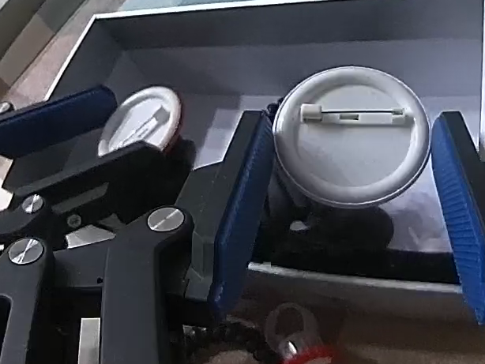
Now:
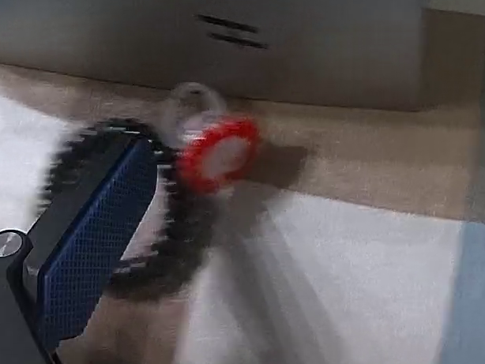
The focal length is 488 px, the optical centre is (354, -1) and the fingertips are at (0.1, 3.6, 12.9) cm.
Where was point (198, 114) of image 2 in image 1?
[293, 333]
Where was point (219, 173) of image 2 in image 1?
out of view
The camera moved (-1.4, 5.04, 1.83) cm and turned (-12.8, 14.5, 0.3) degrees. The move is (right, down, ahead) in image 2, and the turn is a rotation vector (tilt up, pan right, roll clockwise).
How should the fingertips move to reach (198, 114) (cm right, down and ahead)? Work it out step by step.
Same point in image 1: (293, 333)
Lens distortion: too large to triangulate
Depth ≈ 12.7 cm
Right of the camera ≈ -4.3 cm
Down from the camera ≈ 3.2 cm
Offset = (right, down, depth) - fingertips = (-4.3, 3.2, 12.7) - (0.1, 3.6, 12.9) = (-4.4, -0.4, -0.2) cm
Between the fingers? maybe
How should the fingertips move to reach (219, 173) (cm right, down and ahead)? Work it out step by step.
Same point in image 1: out of view, so can't triangulate
Depth ≈ 11.9 cm
Right of the camera ≈ -3.5 cm
Down from the camera ≈ 4.6 cm
Offset = (right, down, depth) - fingertips = (-3.5, 4.6, 11.9) - (0.1, 3.6, 12.9) = (-3.6, 1.0, -1.0) cm
Between the fingers? maybe
